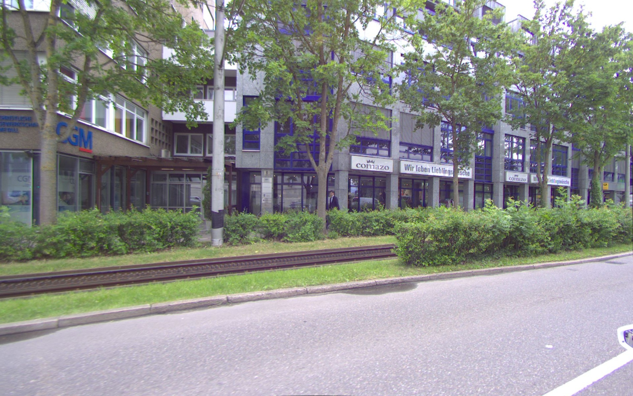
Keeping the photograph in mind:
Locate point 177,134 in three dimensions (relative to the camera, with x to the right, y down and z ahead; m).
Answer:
(-10.77, -4.81, 24.65)

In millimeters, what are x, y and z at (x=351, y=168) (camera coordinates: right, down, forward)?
(1839, -1725, 18034)

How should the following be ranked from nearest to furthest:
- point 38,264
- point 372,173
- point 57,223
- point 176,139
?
point 38,264
point 57,223
point 372,173
point 176,139

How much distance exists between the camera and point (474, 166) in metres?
24.8

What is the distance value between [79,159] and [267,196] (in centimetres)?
826

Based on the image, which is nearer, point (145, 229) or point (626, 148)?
point (145, 229)

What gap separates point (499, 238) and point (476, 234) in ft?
3.24

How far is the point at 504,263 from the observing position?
26.4 feet

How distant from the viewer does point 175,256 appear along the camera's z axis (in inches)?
323

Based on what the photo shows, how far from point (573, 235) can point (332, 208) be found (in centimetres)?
809

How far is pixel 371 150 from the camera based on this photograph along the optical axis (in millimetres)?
18990

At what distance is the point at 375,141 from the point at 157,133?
45.6ft

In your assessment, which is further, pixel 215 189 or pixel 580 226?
pixel 580 226

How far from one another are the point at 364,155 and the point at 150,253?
41.5 feet

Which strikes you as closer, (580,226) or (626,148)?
(580,226)

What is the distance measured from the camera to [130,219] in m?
8.38

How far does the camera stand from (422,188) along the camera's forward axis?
24833mm

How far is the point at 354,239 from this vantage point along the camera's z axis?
11.4m

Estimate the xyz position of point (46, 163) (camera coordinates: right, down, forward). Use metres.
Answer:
(-6.72, -0.88, 8.01)

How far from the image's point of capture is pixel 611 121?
22.3m

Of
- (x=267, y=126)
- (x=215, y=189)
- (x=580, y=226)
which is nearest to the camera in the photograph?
(x=215, y=189)

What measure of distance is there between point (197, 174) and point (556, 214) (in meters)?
21.4

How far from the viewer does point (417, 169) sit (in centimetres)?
2046
